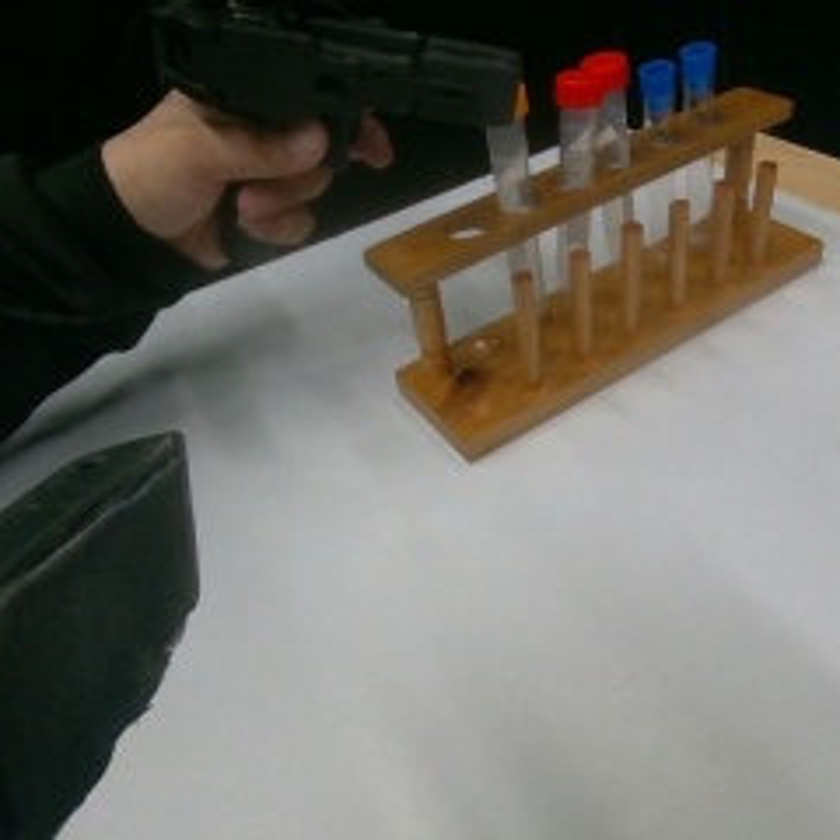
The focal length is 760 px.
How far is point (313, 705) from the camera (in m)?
0.268
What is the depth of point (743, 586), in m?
0.282
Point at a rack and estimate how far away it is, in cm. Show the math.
Location: (488, 379)
Edge pixels: (422, 353), (772, 194)
Apparent span = sqrt((772 - 422)^2 + (353 - 194)^2) = 384 px
Actual span: about 19.5 cm
Depth = focal length * actual span / apparent span = 760 * 19.5 / 384 = 38.6 cm
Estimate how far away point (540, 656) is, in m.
0.271
